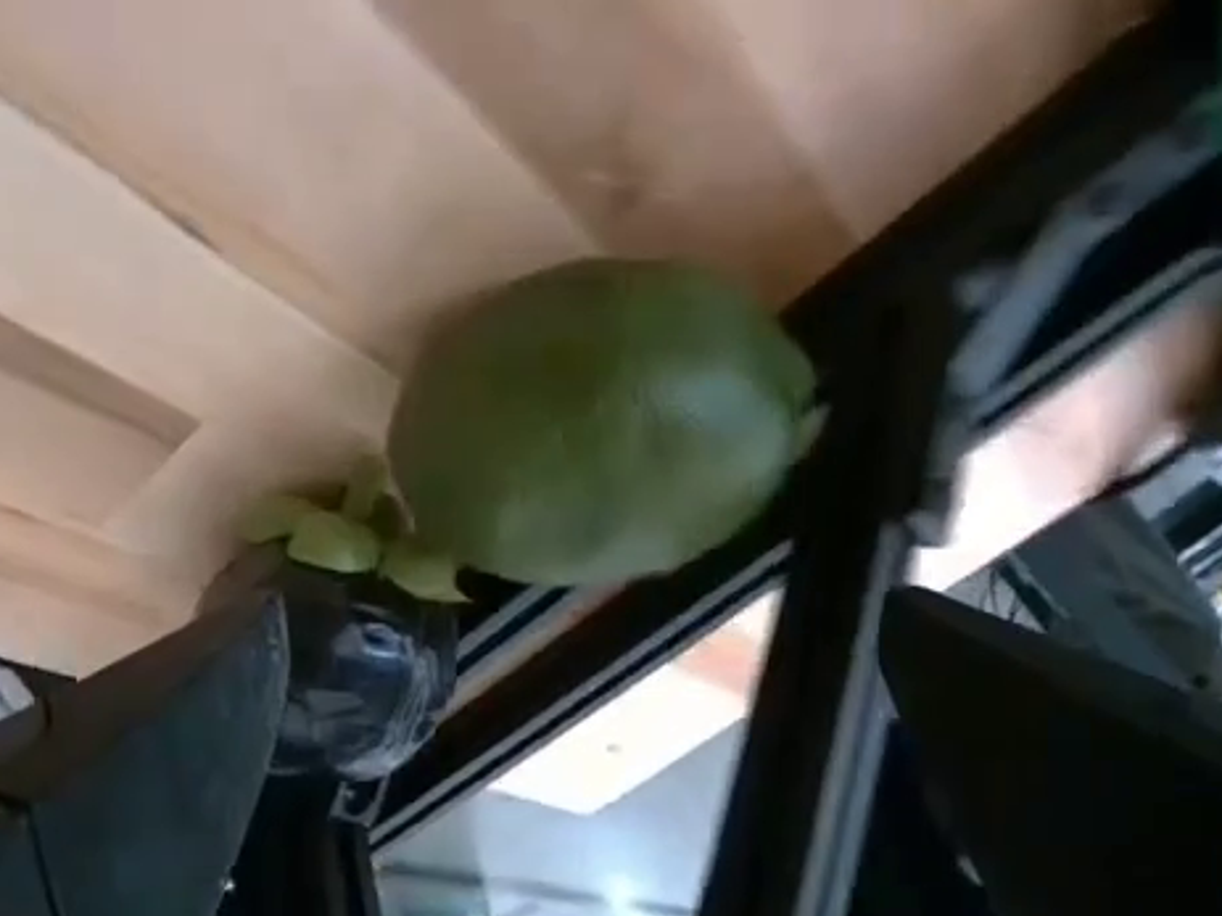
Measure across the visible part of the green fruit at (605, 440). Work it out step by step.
True span ≈ 6.6 cm
Edge pixels: (596, 259), (612, 580)
Span in pixels = sqrt((612 - 596)^2 + (580 - 259)^2) = 321 px
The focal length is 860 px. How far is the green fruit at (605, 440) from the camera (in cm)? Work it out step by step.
Depth = focal length * true span / span in pixels = 860 * 6.6 / 321 = 17.7 cm
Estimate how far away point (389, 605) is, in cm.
18.8
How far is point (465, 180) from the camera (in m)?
0.17
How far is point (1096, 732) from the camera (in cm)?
7.2
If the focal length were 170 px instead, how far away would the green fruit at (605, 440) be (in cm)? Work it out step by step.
Depth = focal length * true span / span in pixels = 170 * 6.6 / 321 = 3.5 cm
